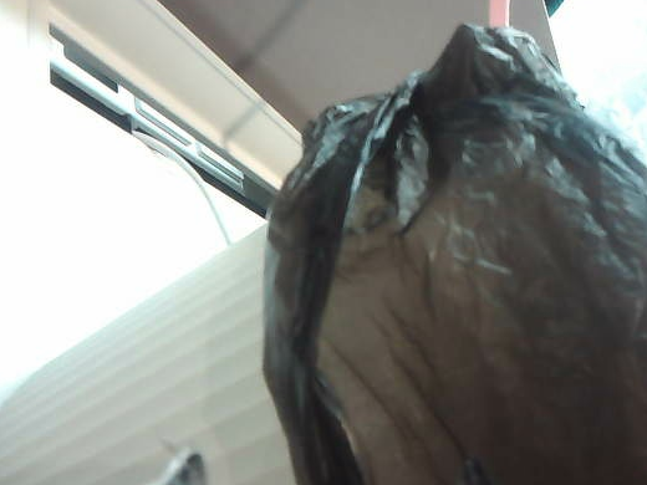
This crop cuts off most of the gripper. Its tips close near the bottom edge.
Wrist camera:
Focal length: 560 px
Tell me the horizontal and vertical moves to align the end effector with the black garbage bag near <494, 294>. Just 31 mm right and 16 mm up.
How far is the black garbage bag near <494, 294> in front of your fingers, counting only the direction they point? 32 mm.
